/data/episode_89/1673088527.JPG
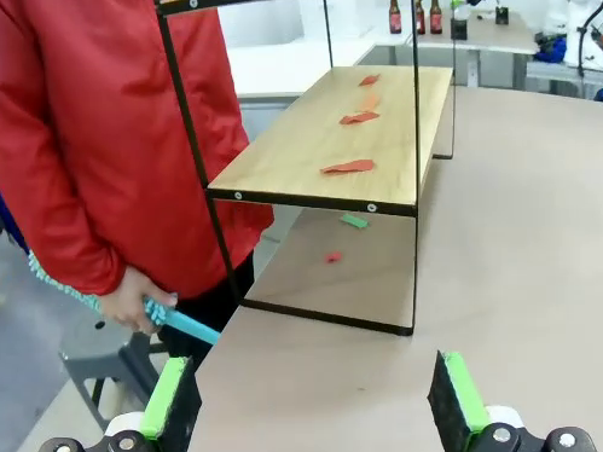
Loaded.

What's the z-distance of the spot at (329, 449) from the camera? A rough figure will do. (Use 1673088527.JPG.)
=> about 343 mm
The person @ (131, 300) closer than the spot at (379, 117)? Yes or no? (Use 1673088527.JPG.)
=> no
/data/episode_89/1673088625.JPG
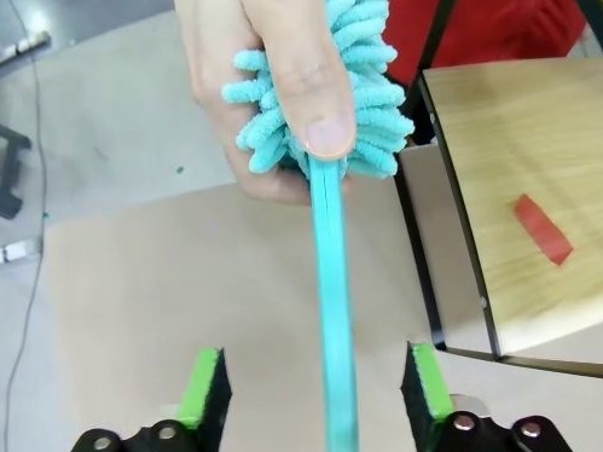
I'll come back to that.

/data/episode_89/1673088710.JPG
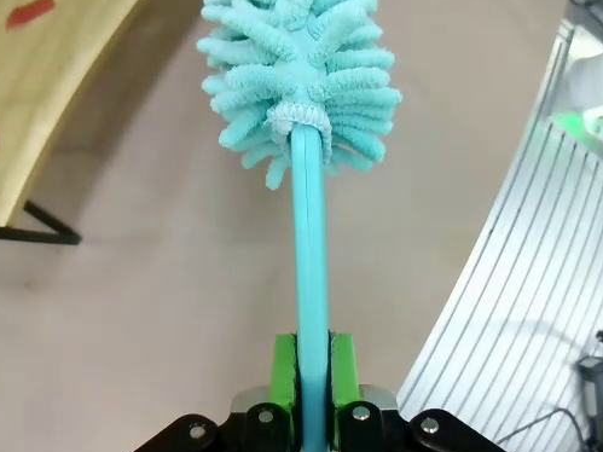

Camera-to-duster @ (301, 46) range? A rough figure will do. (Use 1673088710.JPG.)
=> about 126 mm
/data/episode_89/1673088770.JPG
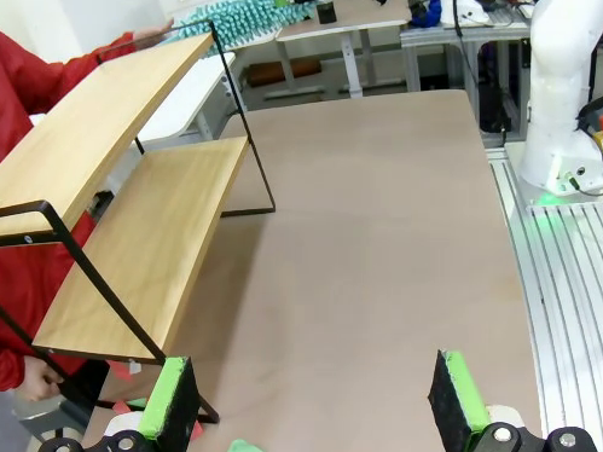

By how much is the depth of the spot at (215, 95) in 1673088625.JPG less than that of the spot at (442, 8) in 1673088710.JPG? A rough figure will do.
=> 358 mm
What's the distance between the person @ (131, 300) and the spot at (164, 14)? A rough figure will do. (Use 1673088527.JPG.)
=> about 445 mm
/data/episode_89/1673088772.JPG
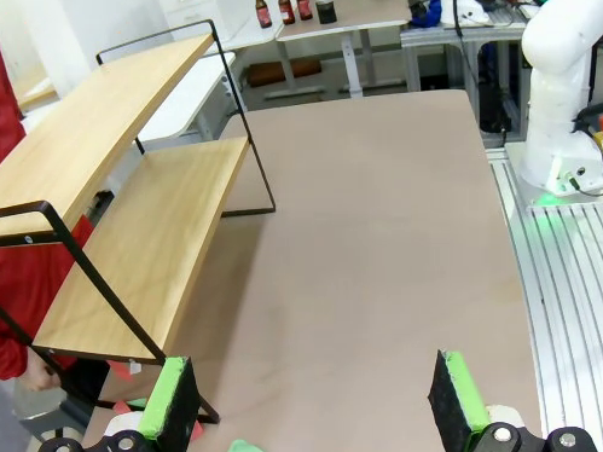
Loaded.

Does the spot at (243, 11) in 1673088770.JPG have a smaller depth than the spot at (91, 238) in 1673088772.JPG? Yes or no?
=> no
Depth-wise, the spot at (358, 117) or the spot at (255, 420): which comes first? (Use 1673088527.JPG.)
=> the spot at (255, 420)
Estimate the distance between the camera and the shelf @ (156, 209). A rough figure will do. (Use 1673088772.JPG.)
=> about 599 mm
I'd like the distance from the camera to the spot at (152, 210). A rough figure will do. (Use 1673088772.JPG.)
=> about 598 mm
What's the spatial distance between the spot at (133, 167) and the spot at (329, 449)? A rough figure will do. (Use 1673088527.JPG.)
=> about 429 mm
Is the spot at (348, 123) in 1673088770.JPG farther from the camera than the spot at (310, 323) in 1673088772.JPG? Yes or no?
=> yes
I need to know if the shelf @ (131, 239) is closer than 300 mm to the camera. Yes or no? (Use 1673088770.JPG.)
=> no
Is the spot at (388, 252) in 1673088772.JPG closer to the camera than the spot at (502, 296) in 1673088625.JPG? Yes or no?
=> no
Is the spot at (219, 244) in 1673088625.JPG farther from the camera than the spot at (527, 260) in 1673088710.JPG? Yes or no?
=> no
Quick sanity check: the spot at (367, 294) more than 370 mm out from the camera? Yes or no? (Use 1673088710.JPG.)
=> yes
